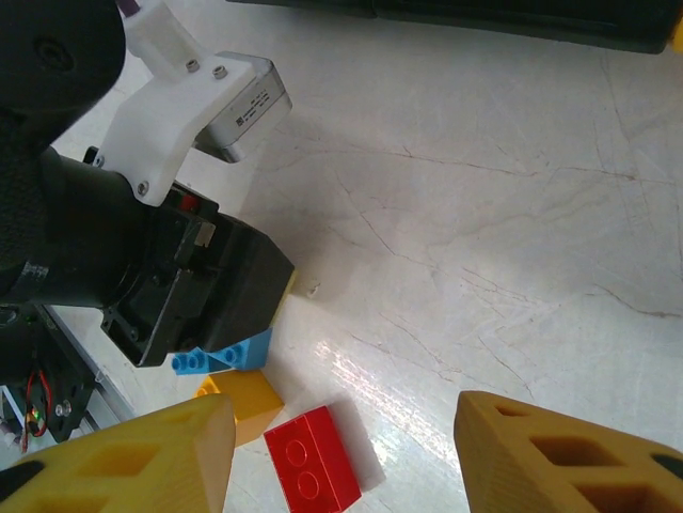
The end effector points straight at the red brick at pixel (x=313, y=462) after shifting one centimetre to the left and eleven centimetres down.
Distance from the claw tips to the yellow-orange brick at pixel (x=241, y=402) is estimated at fifteen centimetres.
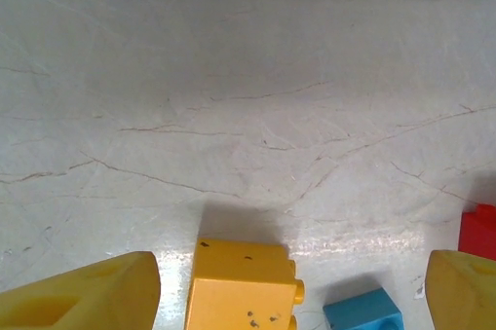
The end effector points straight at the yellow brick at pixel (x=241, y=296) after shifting two centimetres to the left and four centimetres down.
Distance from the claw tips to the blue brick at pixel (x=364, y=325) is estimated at nine centimetres.
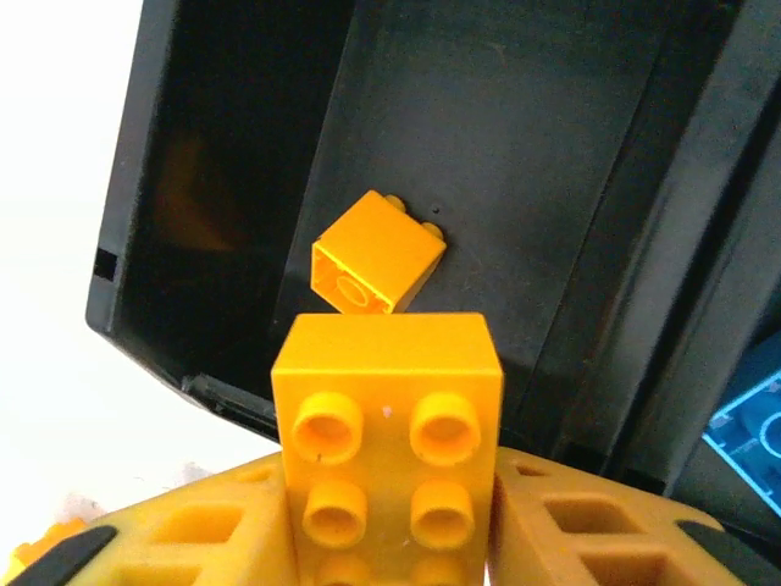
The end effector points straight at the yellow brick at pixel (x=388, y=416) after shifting zero centimetres to the left and three centimetres up.
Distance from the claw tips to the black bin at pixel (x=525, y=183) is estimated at ten centimetres.
